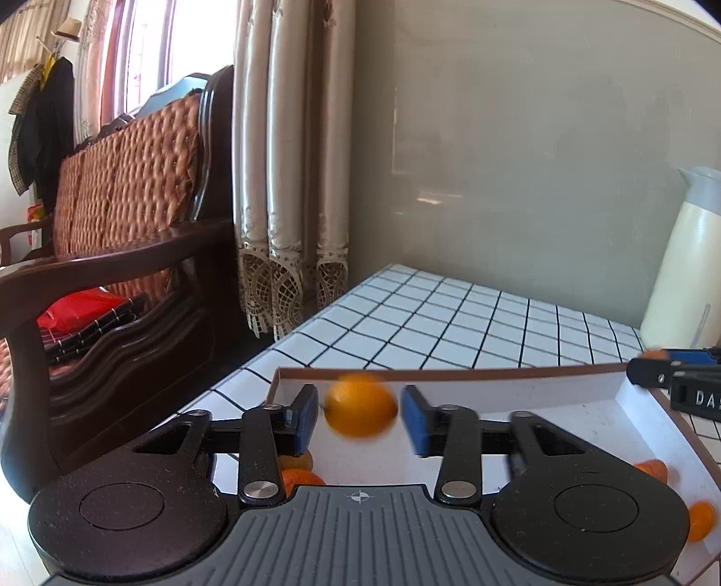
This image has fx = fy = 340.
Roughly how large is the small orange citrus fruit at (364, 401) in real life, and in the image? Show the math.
Real size ≈ 2.9 cm
Endpoints: (336, 430), (383, 383)
Size in the image = √((383 − 336)² + (430 − 383)²) = 66 px
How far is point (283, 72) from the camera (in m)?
0.412
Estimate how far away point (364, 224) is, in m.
0.612
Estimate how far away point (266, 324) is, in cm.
61.3
